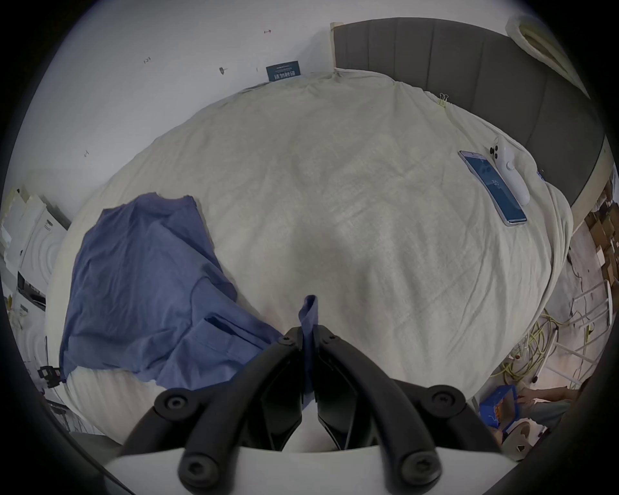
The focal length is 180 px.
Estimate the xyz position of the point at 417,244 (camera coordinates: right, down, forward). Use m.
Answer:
(0.106, -0.003, 0.159)

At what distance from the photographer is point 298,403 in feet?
0.255

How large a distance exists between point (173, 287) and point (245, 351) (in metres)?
0.113

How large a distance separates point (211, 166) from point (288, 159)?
143mm

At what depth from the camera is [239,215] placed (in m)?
0.206

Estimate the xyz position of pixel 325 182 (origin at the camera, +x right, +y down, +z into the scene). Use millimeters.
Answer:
(19, -79, 212)

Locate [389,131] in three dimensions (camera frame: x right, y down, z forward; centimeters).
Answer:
(13.6, -19.8, 25.0)

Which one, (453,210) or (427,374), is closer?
(427,374)

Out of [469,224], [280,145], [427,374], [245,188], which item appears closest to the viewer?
[427,374]

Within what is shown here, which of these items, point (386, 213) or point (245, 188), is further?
point (245, 188)

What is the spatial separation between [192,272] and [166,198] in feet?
0.640

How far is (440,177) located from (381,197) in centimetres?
10.6

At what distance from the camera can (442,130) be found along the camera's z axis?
24.4cm

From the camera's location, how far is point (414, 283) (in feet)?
0.471

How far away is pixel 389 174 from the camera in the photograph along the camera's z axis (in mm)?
207

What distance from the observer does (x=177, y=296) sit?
0.161m

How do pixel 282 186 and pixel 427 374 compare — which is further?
pixel 282 186

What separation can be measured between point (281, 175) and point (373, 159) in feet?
0.417

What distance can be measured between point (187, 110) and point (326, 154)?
991 mm

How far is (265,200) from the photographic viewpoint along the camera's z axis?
8.29 inches

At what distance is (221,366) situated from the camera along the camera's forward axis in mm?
127

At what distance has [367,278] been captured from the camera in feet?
0.500

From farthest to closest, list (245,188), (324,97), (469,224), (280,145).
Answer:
(324,97) > (280,145) > (245,188) > (469,224)
